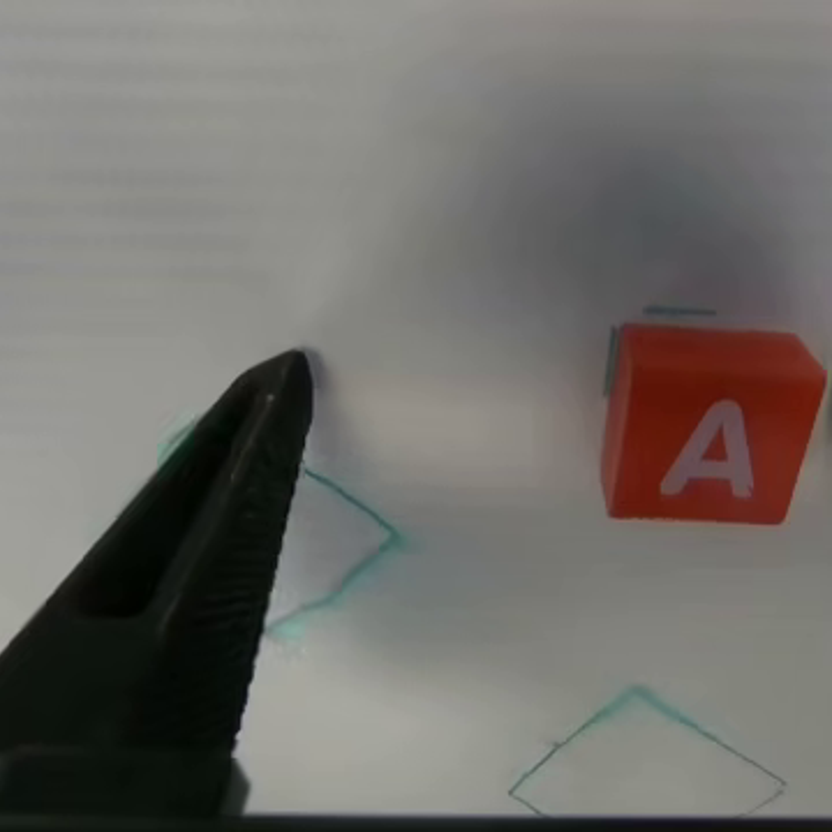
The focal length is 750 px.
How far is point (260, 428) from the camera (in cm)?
10.1
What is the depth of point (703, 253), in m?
0.117
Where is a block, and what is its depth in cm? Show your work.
Position in the image: (715, 391)
Opposite edges: (706, 518), (719, 331)
Span in the image = √((719 − 706)² + (518 − 331)²) = 187 px
Real span ≈ 3.0 cm
Depth = focal length × real span / span in the image = 750 × 3.0 / 187 = 12.0 cm
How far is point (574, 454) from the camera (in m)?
0.134
